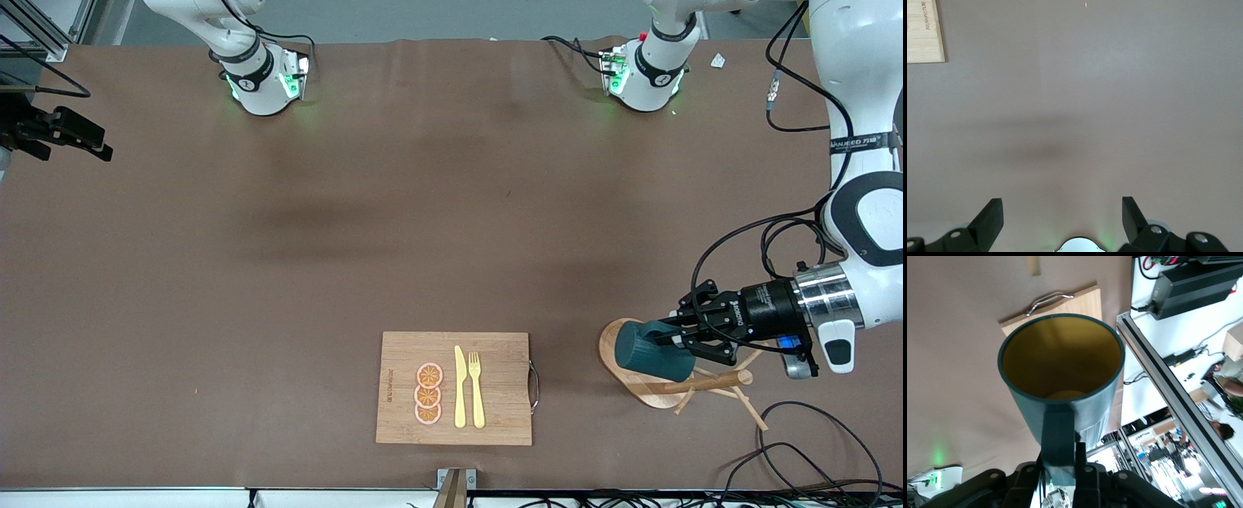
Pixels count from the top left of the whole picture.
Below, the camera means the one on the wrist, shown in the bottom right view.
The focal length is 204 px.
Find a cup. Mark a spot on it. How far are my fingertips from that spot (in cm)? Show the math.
Where the fingertips would meet: at (1063, 461), depth ≈ 16.4 cm
Cup: at (1065, 361), depth ≈ 17.8 cm
Ahead = object depth − fingertip depth = 17.8 − 16.4 = 1.4 cm
Right of the fingertips ≈ 0.0 cm
Down from the fingertips ≈ -8.2 cm
Total distance = √(ahead² + right² + down²) = √(1.4² + 0.0² + (-8.2)²) = 8.3 cm
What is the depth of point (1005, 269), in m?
0.37
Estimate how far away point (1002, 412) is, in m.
0.78
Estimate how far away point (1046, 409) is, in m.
0.11
